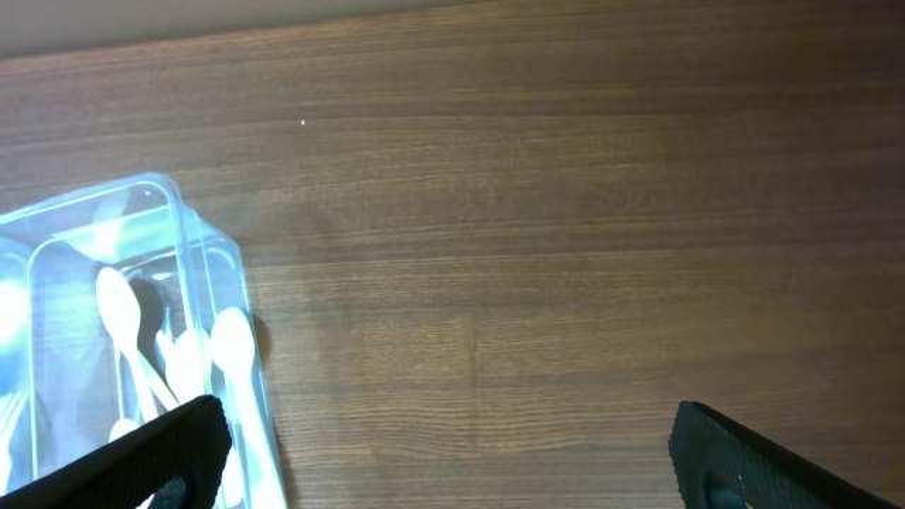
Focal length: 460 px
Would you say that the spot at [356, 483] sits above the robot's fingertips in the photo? no
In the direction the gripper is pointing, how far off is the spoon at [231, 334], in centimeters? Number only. 21.3
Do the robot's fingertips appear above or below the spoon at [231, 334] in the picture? below
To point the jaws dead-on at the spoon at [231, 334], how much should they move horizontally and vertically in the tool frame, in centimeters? left: 16.4 / down: 12.6
